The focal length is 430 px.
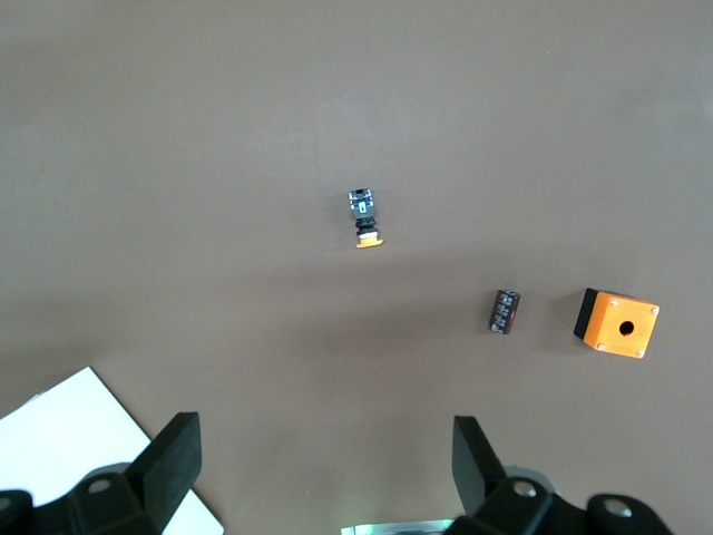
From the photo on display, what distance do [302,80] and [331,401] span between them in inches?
18.92

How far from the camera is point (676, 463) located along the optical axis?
0.700m

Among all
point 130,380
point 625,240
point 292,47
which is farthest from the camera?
point 130,380

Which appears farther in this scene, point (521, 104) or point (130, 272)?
point (130, 272)

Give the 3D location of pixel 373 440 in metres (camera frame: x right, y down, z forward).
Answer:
(0.023, 0.278, 0.696)

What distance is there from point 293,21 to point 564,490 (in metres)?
0.836

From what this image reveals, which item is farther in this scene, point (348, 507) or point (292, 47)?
point (348, 507)

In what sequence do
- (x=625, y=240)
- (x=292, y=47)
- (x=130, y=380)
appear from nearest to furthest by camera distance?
(x=292, y=47) < (x=625, y=240) < (x=130, y=380)

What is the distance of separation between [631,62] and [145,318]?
79.3cm

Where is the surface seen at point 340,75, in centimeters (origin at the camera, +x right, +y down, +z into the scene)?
(-2.6, -26.8, 59.3)

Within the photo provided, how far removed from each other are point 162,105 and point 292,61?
19.4 cm

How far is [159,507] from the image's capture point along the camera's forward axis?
0.122 metres

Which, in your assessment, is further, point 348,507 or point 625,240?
point 348,507

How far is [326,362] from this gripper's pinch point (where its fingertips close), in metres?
0.517

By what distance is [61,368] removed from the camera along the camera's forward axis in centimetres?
67.7

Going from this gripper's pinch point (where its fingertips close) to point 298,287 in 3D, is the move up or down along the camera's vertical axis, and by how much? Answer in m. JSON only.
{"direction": "up", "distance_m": 0.033}

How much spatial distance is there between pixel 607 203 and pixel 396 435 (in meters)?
0.478

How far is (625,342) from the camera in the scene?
23.55 inches

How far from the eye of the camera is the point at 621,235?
0.631 metres

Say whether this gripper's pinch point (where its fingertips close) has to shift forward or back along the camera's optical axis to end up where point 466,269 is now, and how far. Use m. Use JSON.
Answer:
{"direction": "forward", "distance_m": 0.479}

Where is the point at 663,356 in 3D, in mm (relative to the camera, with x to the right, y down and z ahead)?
(474, 136, 666)

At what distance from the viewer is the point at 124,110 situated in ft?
1.980

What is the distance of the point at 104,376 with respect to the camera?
26.73 inches

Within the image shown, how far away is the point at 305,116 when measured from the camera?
603 mm

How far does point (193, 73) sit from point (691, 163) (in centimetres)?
71.6

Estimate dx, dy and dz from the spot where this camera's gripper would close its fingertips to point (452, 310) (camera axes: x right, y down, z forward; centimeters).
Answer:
(15.3, 0.3, 49.1)

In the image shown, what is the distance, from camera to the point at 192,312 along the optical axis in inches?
25.91
